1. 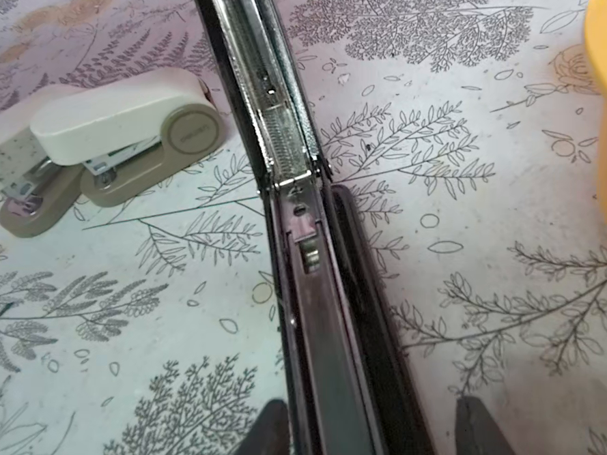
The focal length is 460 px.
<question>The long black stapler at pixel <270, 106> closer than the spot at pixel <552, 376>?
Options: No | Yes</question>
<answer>No</answer>
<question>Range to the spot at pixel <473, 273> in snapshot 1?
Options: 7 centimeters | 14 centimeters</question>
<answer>14 centimeters</answer>
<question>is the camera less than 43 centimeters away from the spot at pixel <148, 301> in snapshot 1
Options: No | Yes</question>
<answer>Yes</answer>
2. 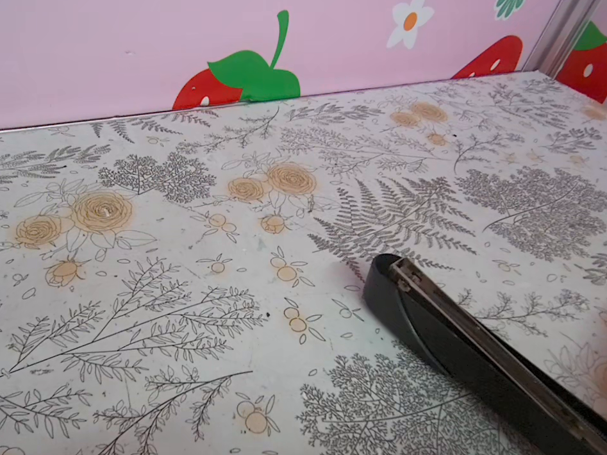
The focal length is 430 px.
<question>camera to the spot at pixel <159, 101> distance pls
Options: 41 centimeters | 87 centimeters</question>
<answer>41 centimeters</answer>
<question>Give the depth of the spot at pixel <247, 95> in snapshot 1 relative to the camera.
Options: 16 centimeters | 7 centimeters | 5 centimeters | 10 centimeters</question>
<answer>16 centimeters</answer>
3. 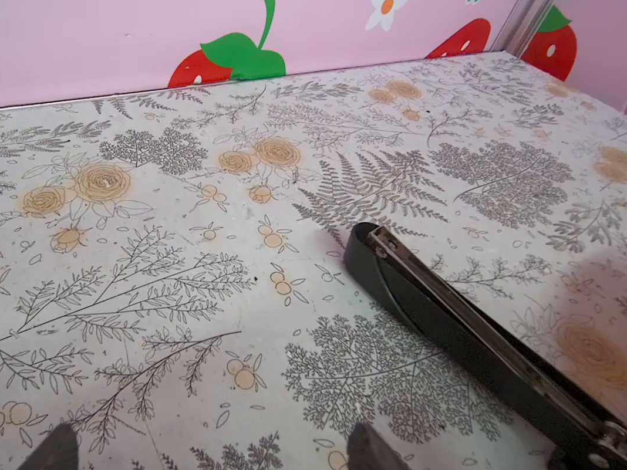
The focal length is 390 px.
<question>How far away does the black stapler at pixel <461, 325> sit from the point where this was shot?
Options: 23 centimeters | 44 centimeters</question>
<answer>23 centimeters</answer>
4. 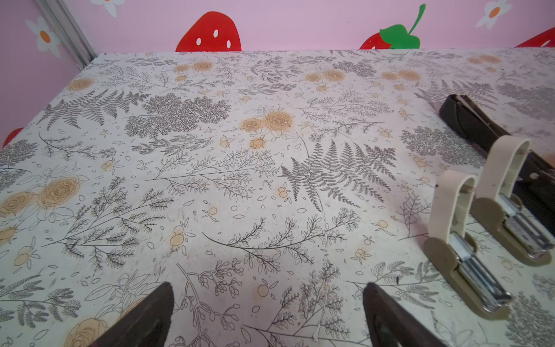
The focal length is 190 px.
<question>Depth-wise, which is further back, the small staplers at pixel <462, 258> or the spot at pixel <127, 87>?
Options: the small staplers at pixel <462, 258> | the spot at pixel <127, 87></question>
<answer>the spot at pixel <127, 87></answer>
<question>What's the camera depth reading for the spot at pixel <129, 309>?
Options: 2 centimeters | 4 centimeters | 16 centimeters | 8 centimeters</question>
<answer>16 centimeters</answer>
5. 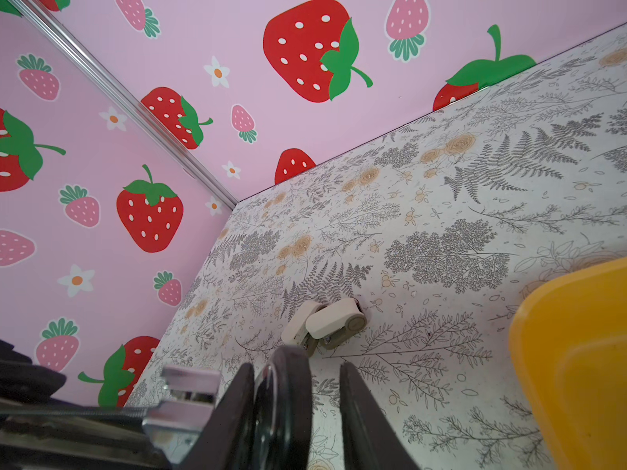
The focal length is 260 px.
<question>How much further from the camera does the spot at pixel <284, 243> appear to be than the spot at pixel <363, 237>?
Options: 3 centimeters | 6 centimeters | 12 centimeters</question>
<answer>12 centimeters</answer>
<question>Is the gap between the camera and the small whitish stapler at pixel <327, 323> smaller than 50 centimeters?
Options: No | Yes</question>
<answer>Yes</answer>
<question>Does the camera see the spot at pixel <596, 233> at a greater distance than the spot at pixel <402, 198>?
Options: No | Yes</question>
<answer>No</answer>
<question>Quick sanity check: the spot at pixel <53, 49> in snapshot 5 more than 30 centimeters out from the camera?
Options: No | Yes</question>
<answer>Yes</answer>
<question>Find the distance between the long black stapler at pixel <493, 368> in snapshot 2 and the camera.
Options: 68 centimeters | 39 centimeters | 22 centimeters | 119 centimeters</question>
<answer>22 centimeters</answer>
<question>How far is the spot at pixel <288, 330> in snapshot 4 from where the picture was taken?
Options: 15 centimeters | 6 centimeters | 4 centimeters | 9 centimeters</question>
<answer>15 centimeters</answer>
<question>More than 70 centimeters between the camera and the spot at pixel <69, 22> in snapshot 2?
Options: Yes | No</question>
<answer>No</answer>
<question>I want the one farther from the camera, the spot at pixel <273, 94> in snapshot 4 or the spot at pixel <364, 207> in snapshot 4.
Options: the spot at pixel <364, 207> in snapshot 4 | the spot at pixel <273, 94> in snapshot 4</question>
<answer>the spot at pixel <273, 94> in snapshot 4</answer>
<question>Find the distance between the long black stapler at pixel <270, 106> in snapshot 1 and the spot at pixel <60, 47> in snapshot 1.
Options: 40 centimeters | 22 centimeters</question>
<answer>22 centimeters</answer>
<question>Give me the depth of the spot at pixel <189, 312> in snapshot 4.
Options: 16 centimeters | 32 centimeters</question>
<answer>16 centimeters</answer>
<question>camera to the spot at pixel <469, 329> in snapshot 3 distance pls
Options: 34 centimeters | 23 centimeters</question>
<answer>23 centimeters</answer>
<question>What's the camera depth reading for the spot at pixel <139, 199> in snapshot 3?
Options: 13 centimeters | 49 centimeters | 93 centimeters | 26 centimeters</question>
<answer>26 centimeters</answer>
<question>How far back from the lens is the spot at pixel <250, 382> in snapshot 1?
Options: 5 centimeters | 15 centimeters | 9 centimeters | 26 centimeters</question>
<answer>15 centimeters</answer>
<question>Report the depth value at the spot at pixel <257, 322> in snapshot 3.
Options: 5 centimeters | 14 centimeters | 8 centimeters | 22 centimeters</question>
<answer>22 centimeters</answer>
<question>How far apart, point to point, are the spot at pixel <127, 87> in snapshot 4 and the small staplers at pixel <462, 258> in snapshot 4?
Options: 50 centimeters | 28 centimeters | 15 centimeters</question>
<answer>50 centimeters</answer>
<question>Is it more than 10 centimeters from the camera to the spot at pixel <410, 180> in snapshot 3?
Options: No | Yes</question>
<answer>Yes</answer>
